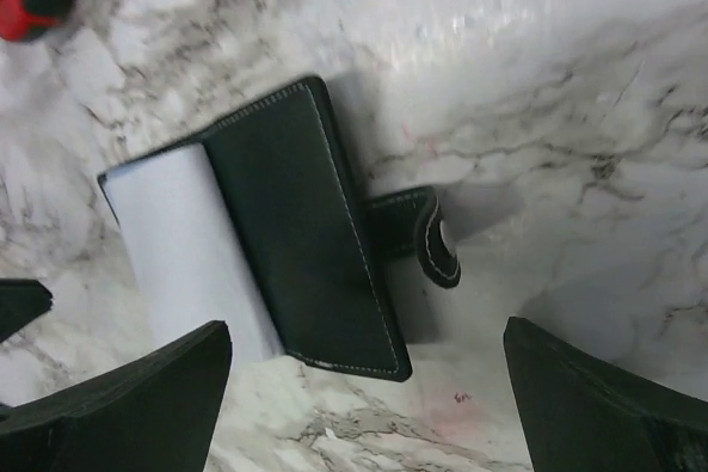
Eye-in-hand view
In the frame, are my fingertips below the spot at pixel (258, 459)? No
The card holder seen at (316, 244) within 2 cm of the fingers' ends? No
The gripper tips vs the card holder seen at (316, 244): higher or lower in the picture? Lower
